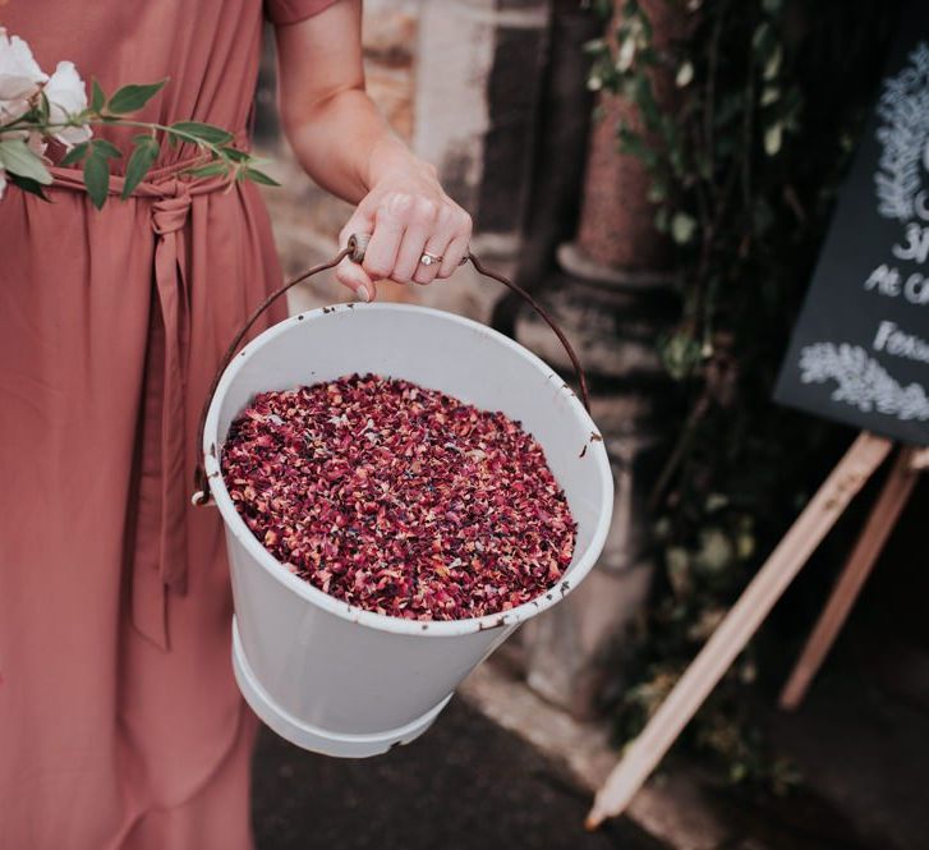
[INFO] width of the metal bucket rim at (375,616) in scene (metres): 0.278
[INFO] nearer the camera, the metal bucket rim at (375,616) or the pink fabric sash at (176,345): metal bucket rim
